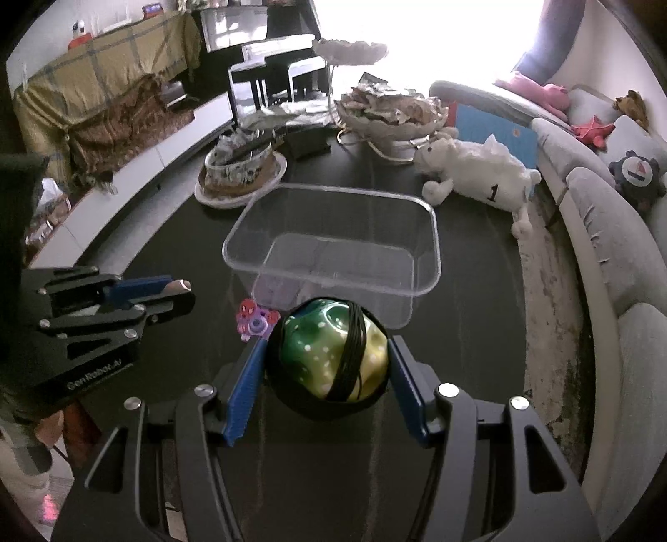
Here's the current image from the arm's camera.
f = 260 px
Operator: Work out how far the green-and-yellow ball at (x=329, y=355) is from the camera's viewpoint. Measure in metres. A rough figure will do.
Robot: about 0.10 metres
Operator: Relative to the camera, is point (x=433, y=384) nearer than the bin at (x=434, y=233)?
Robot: yes
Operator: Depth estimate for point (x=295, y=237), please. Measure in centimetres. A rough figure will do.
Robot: about 41 centimetres
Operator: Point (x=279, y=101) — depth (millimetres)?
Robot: about 1946 millimetres
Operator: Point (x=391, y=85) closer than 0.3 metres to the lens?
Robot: no
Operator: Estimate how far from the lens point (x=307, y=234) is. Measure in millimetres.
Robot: about 409 millimetres
